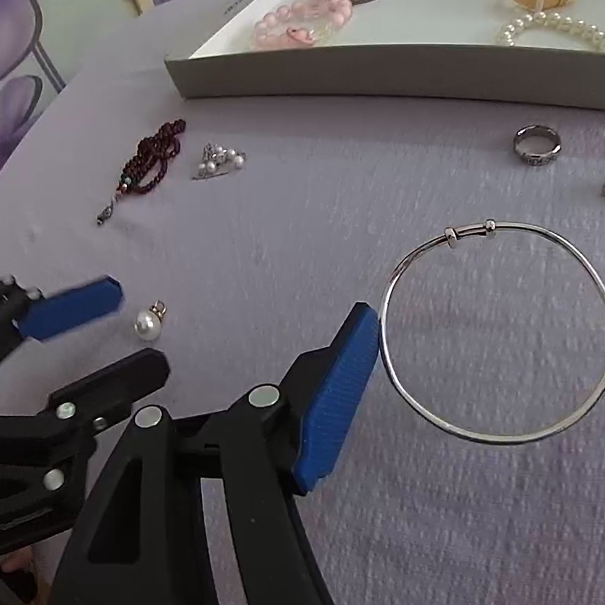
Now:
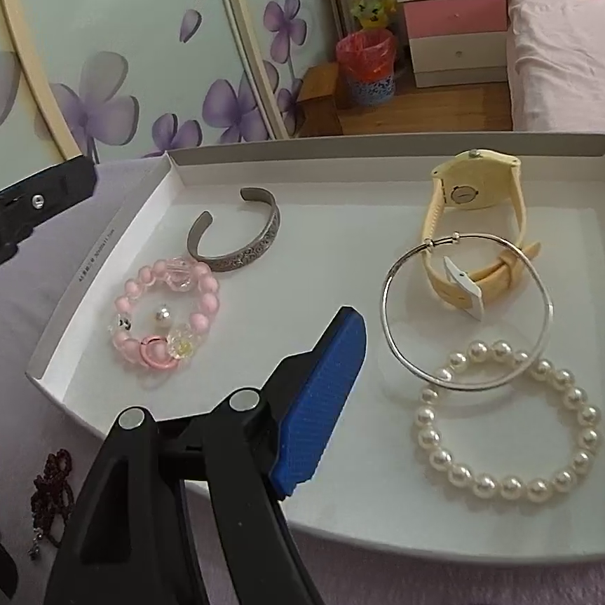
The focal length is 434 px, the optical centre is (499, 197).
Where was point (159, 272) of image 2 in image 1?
[296, 8]
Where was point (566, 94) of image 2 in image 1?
out of view
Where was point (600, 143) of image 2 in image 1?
out of view
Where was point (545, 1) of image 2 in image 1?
out of view
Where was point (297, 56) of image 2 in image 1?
out of view
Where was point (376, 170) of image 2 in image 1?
out of view
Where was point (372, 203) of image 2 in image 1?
out of view
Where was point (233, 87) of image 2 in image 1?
out of view
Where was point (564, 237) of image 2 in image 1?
out of view
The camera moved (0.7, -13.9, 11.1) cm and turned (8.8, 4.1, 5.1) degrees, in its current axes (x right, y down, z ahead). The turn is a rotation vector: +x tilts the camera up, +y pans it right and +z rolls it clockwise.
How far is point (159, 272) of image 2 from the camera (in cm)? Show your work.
Same point in image 1: (296, 8)
Lens distortion: too large to triangulate
Estimated depth ≈ 20.2 cm
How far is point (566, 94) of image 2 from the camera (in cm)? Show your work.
Same point in image 1: out of view, so can't triangulate
Estimated depth ≈ 95.2 cm
